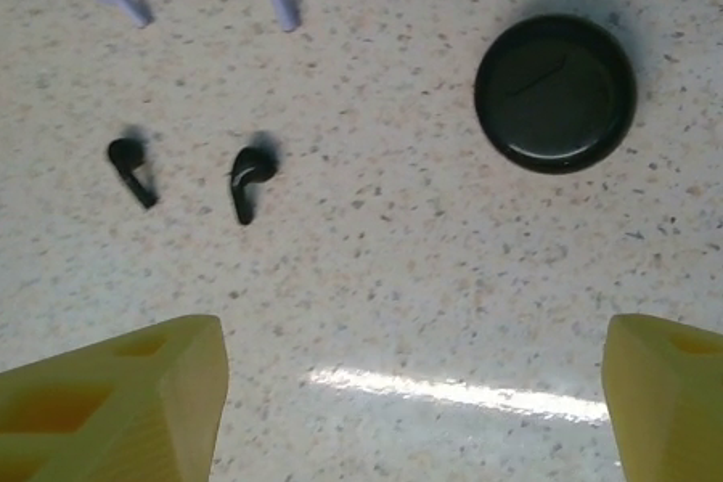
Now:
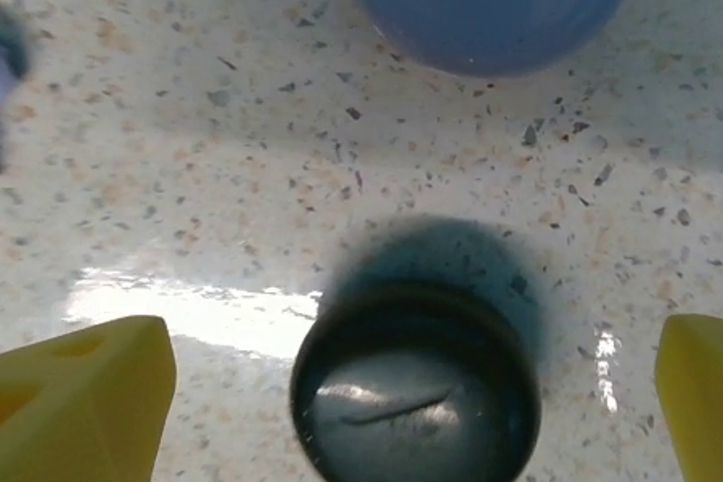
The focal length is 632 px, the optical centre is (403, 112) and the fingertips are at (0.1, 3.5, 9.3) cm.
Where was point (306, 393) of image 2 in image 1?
[482, 88]
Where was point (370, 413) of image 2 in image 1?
[520, 85]
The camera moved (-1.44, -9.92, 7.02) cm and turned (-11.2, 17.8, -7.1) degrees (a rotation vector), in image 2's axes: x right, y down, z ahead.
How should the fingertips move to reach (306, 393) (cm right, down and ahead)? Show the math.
Match in image 1: (482, 88)
Lens distortion: small
Corrected for the turn = (482, 88) rotated by (11.2, -17.8, 7.1) degrees = (294, -42)
Shift in y = -42 - 393 = -435 px
Pixels from centre = -42 - 112 = -154 px
Depth = (focal length * move down - pixels from centre * move ahead) / shift = (632 * (-9.92) - (-154) * 7.02) / (-435) = (-6269.44 - (-1081.08)) / (-435) = -5188.36 / (-435) = 11.9 cm
Right of the camera = (x - centre x) * depth / focal length = (306 - 403) * 11.9 / 632 = -1.8 cm
Down from the camera = (y - centre y) * depth / focal length = (393 - 112) * 11.9 / 632 = 5.3 cm
From the fingertips = (right, down, depth) - fingertips = (-1.8, 5.3, 11.9) - (0.1, 3.5, 9.3) = (-1.9, 1.8, 2.6) cm
Between the fingers? no
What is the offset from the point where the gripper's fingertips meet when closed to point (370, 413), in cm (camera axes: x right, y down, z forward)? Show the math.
Match in image 1: (520, 85)
Lens distortion: small
Corrected for the turn = (520, 85) rotated by (11.2, -17.8, 7.1) degrees = (333, -38)
Shift in y = -38 - 413 = -451 px
Pixels from centre = -38 - 112 = -150 px
Depth = (focal length * move down - pixels from centre * move ahead) / shift = (632 * (-9.92) - (-150) * 7.02) / (-451) = (-6269.44 - (-1053)) / (-451) = -5216.44 / (-451) = 11.6 cm
Right of the camera = (x - centre x) * depth / focal length = (370 - 403) * 11.6 / 632 = -0.6 cm
Down from the camera = (y - centre y) * depth / focal length = (413 - 112) * 11.6 / 632 = 5.5 cm
From the fingertips = (right, down, depth) - fingertips = (-0.6, 5.5, 11.6) - (0.1, 3.5, 9.3) = (-0.7, 2.0, 2.3) cm
Between the fingers? no
